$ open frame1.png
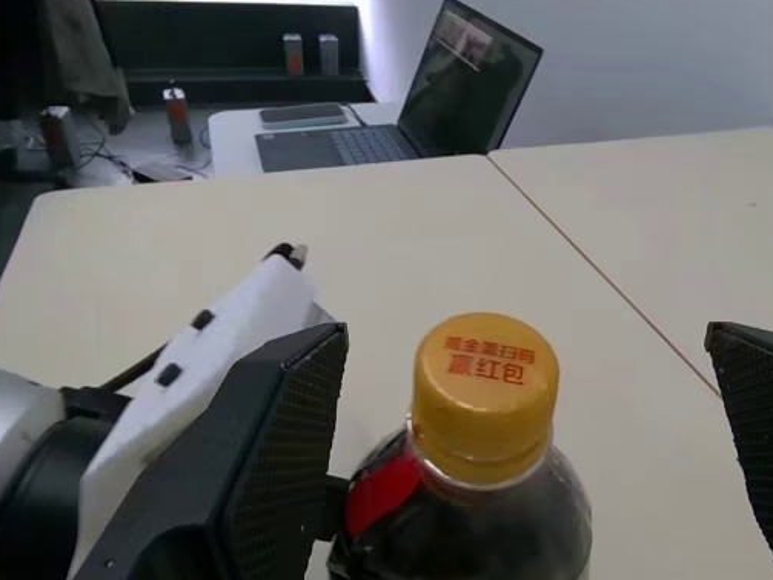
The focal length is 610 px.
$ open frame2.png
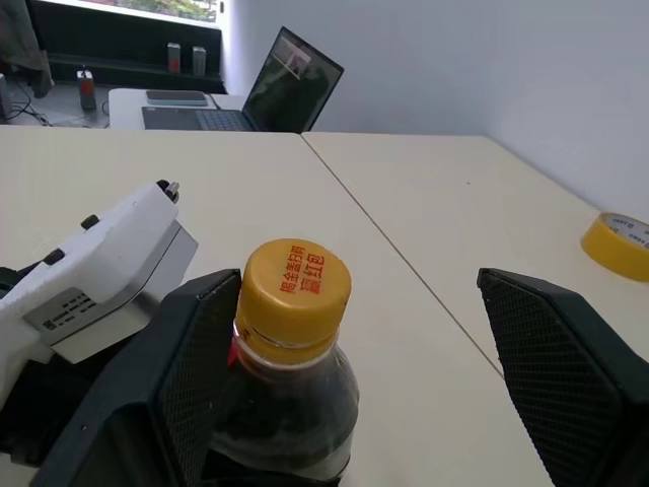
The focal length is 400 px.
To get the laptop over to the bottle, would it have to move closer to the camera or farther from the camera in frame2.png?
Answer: closer
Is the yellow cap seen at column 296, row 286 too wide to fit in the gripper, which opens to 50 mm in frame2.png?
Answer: no
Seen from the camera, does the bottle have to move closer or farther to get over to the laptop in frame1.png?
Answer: farther
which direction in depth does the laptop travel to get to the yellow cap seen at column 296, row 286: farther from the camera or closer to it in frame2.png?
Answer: closer
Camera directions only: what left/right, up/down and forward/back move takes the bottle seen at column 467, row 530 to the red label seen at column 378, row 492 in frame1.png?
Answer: left by 20 mm, up by 5 mm, forward by 9 mm
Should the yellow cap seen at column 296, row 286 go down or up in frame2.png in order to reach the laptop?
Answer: up
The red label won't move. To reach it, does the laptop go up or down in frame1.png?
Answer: down
